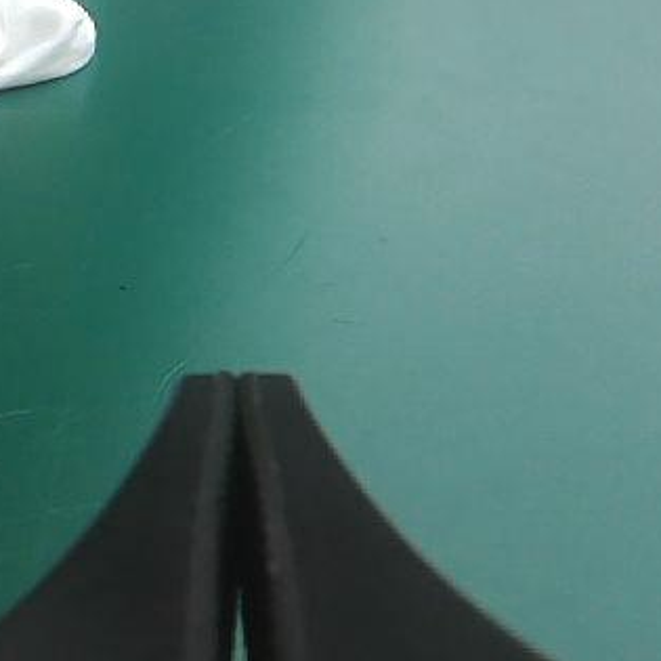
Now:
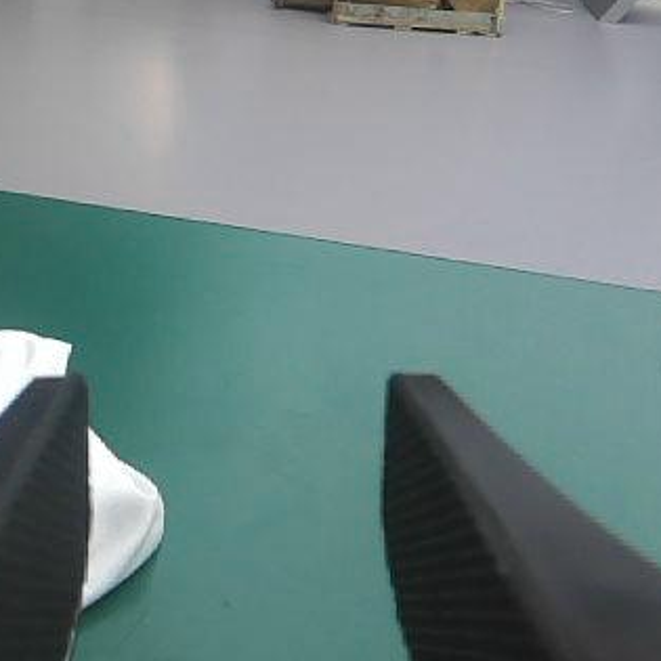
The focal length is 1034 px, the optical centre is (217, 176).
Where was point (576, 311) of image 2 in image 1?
out of view
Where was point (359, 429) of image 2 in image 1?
[520, 91]
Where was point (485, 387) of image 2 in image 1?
[660, 53]
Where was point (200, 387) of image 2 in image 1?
[347, 53]
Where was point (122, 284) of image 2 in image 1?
out of view
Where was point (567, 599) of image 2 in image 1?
on the gripper
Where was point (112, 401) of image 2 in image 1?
[256, 66]
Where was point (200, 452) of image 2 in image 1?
[350, 110]
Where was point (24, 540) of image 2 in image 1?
on the gripper
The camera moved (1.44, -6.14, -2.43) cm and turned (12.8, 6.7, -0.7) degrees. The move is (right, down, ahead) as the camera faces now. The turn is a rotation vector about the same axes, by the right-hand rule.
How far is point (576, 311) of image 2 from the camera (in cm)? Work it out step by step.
Match in image 1: out of view, so can't triangulate
Depth by eye ≈ 74.2 cm
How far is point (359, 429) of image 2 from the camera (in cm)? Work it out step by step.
Match in image 1: (520, 91)
Lens distortion: small
Without the rotation = (520, 91) rotated by (-12.8, -6.7, 0.7) degrees = (393, 326)
Shift in y = 326 − 429 = -103 px
Pixels from centre = 326 − 176 = 150 px
Depth = (focal length × move down − pixels from centre × move ahead) / shift = (1034 × (-6.14) − 150 × (-2.43)) / (-103) = (-6348.76 − (-364.5)) / (-103) = -5984.26 / (-103) = 58.1 cm
